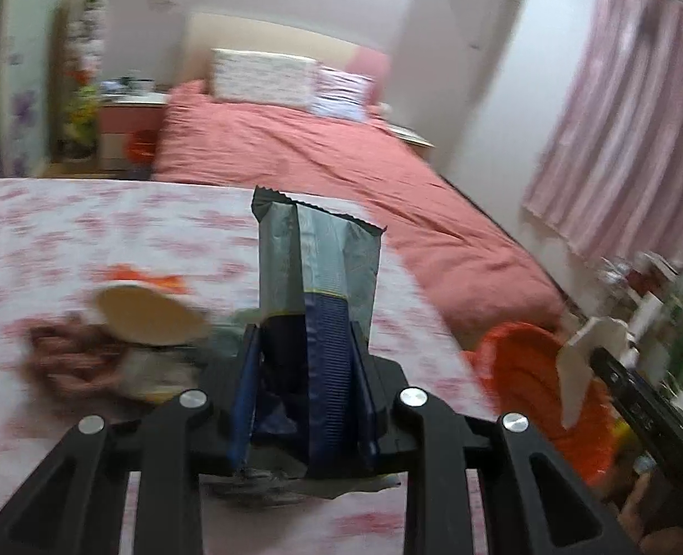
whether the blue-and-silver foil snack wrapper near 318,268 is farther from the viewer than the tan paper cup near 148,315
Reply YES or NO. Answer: NO
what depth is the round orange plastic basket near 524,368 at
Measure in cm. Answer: It's about 50 cm away.
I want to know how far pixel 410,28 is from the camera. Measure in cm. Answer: The depth is 213 cm.
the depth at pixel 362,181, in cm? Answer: The camera is 142 cm from pixel 362,181.
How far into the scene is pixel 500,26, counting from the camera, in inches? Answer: 92 in.
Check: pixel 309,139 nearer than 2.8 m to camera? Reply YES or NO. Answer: YES
